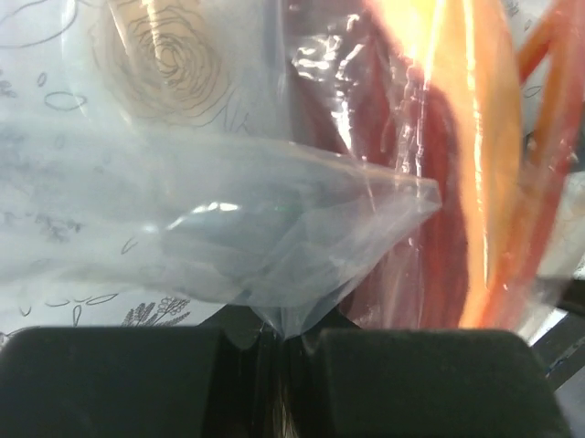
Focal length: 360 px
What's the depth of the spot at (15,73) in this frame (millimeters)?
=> Estimated at 89 mm.
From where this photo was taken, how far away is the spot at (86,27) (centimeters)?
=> The spot at (86,27) sits about 9.0 cm away.
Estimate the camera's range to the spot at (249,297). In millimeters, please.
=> The camera is 98 mm from the spot at (249,297).
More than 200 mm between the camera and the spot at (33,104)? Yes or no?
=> no
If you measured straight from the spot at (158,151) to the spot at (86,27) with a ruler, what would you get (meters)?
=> roughly 0.036 m
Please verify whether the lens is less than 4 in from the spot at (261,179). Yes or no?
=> no
